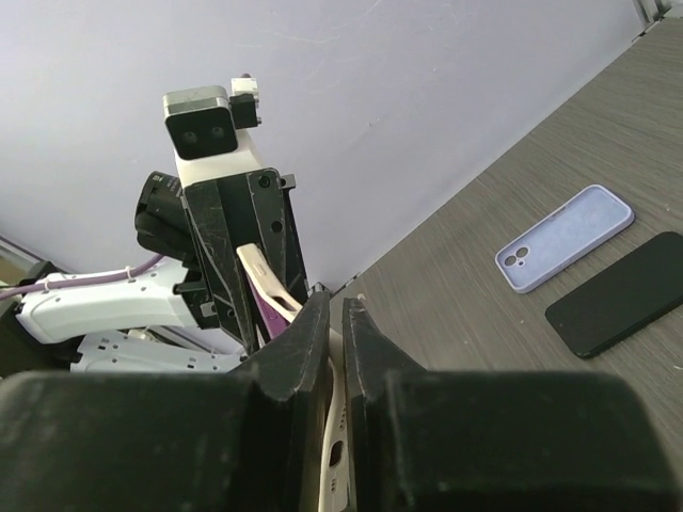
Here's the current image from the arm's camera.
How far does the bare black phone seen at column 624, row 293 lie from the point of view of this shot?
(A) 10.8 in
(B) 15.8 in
B
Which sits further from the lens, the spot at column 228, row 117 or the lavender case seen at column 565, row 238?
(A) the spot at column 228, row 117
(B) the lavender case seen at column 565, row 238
B
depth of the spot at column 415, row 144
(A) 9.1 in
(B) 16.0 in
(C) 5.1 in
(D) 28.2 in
D
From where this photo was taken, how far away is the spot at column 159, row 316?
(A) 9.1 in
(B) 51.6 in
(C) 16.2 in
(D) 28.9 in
C
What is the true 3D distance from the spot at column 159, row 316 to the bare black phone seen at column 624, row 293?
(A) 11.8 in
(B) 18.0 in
B
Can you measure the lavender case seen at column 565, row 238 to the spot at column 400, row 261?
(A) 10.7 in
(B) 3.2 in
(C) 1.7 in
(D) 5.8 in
A
